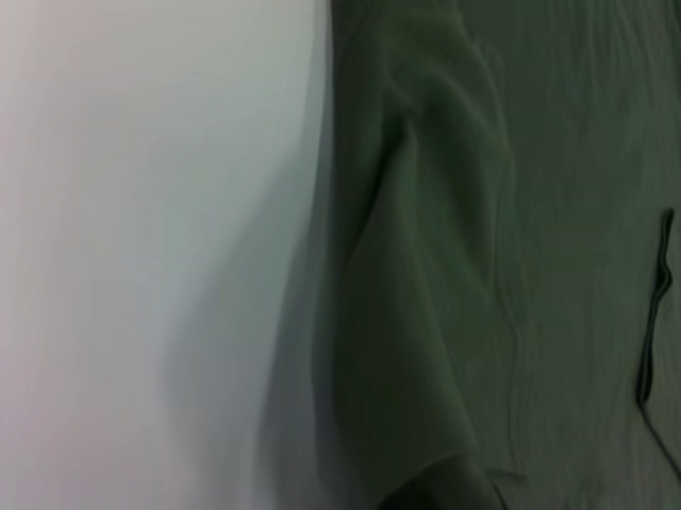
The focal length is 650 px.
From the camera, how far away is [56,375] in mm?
135

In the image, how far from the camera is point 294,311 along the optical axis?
0.617 feet

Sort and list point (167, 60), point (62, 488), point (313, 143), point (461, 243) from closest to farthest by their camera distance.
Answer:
point (62, 488) → point (167, 60) → point (313, 143) → point (461, 243)

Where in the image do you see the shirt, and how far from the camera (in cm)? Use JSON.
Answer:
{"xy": [426, 320], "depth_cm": 20.2}

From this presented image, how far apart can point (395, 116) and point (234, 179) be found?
7.8 cm

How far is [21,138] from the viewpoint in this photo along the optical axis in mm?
137

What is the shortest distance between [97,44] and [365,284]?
0.100 meters

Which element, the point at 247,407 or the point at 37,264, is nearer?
the point at 37,264

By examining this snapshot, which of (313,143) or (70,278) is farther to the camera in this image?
(313,143)

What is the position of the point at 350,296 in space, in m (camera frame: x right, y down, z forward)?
(0.005, 0.012, 0.201)

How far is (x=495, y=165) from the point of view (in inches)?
10.64

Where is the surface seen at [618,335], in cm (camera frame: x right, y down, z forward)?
(16.3, 4.4, 37.4)

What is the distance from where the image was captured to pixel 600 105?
0.403 meters

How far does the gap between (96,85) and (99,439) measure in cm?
8.0

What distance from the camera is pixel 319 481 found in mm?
185

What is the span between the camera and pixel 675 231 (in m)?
0.468

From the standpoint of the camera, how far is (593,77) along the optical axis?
0.401 metres

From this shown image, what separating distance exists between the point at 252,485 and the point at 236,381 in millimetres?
27
